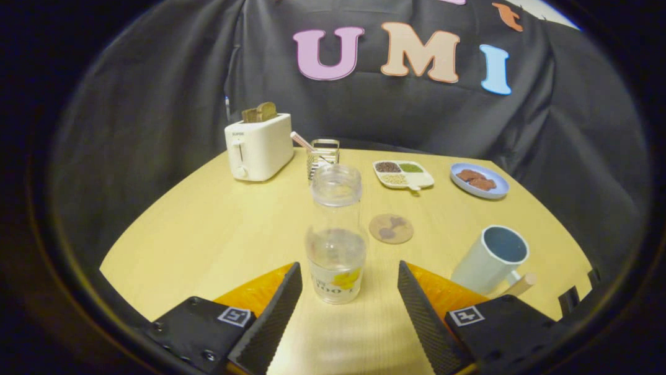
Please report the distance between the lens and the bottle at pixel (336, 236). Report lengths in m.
0.163 metres
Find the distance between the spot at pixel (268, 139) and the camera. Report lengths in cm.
47.3 centimetres
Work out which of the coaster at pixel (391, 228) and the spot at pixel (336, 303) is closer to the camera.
the spot at pixel (336, 303)
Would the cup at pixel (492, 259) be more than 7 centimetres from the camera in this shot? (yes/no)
yes
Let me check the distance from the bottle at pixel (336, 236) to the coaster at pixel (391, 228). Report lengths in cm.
21.4 centimetres
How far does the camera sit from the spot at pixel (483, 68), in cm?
55.1 centimetres
